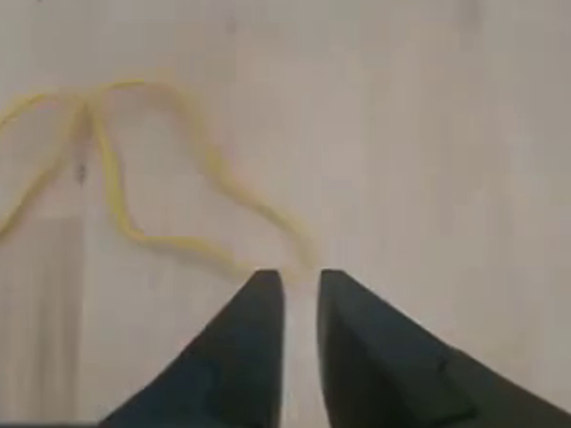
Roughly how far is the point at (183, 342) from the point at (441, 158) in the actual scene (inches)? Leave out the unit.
4.1

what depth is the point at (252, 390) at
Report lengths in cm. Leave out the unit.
6.5

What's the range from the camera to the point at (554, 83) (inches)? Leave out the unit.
9.1

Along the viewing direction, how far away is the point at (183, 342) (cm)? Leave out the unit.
18.7

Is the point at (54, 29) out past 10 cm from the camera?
yes

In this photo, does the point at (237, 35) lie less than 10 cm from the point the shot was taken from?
no

